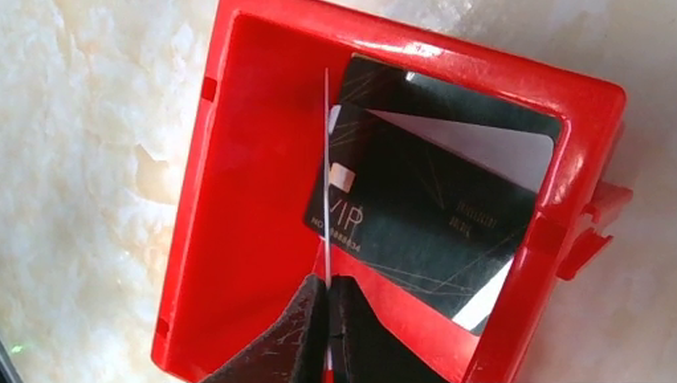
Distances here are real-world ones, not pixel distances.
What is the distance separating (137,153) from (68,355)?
17.2 centimetres

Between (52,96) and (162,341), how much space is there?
239 millimetres

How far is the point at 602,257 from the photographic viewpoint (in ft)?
0.633

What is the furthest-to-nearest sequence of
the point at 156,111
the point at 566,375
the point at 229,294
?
the point at 156,111 > the point at 229,294 > the point at 566,375

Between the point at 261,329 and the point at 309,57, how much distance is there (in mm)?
120

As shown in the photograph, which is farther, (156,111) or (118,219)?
(118,219)

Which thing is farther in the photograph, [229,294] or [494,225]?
[229,294]

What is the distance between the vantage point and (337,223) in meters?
0.224

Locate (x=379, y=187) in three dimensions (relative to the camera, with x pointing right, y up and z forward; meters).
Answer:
(0.015, 0.001, 0.212)

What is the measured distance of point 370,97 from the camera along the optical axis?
210 millimetres

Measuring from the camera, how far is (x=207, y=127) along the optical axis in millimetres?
183

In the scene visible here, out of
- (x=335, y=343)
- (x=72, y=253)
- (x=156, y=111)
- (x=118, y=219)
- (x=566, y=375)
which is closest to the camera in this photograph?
(x=335, y=343)

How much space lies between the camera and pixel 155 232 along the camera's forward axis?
330mm

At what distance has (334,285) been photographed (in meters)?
0.132

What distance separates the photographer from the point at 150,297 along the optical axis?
340mm

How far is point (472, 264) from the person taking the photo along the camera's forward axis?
0.194 metres

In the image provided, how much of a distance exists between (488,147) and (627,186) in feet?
0.156

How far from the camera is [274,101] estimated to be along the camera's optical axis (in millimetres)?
197

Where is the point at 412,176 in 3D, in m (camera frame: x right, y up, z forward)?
(0.026, 0.005, 0.203)

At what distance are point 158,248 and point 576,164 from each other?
10.35 inches

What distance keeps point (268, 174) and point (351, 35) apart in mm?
76

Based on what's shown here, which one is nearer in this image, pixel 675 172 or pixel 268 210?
pixel 675 172

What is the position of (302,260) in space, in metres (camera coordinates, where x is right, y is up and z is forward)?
(-0.016, -0.030, 0.251)
